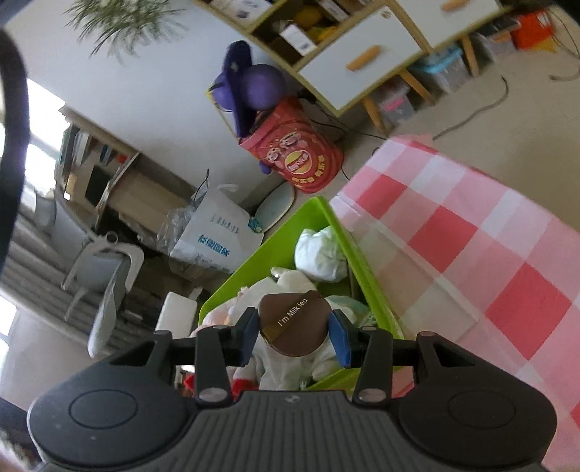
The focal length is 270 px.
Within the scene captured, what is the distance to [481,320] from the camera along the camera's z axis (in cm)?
16.0

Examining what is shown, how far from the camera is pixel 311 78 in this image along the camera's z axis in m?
0.67

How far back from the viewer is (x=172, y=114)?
984mm

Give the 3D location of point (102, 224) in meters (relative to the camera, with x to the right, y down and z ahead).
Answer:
(-0.896, -0.132, 1.051)

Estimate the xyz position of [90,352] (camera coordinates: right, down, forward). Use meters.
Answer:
(-0.937, 0.466, 0.939)

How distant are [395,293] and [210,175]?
119.5 centimetres

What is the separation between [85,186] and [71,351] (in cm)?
106.3

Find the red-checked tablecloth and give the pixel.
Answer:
(471, 254)

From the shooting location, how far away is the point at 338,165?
0.97 metres

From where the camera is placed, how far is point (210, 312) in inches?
13.56

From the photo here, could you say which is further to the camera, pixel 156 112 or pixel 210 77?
pixel 156 112

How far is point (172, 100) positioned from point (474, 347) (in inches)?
48.45

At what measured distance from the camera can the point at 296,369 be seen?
0.18 m

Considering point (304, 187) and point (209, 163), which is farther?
point (209, 163)

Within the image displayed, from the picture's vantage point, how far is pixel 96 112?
90.6 cm

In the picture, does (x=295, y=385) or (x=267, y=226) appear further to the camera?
(x=267, y=226)

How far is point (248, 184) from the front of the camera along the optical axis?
1.28 metres

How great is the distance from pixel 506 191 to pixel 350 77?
0.67 meters
